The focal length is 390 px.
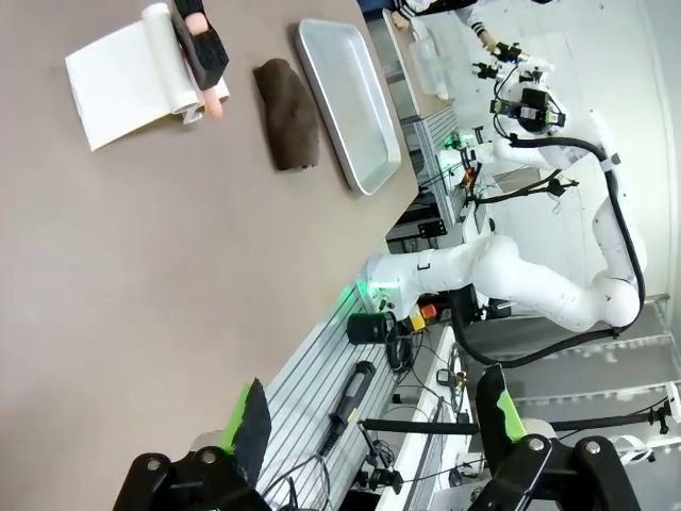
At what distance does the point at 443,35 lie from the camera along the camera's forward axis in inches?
120.41

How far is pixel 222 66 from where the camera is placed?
0.262 m

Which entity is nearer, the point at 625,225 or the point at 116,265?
the point at 116,265

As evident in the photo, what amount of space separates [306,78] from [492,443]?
66.1 cm

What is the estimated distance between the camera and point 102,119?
29.2 cm

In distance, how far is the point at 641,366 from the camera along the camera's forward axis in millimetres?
2620

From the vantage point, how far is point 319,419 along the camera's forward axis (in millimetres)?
785

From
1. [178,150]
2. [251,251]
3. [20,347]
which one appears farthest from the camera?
[251,251]

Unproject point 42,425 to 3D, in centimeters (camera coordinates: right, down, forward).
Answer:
(-24.3, 13.4, 22.7)

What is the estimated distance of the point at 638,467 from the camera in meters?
1.509

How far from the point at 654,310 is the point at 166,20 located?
443.0cm

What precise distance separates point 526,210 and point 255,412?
12.446ft

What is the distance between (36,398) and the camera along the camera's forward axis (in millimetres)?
229

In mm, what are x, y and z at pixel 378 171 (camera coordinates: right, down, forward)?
(83, -196, 828)

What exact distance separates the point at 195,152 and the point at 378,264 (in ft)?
2.259

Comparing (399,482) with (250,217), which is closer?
(250,217)

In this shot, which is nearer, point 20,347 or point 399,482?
point 20,347

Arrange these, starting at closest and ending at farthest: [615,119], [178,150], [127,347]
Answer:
[127,347]
[178,150]
[615,119]

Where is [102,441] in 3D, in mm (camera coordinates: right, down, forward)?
(-212, 160, 273)

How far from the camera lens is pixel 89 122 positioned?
289mm

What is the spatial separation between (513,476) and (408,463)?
101.1 centimetres

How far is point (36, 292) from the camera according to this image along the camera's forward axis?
0.245 metres

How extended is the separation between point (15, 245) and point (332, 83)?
635 mm
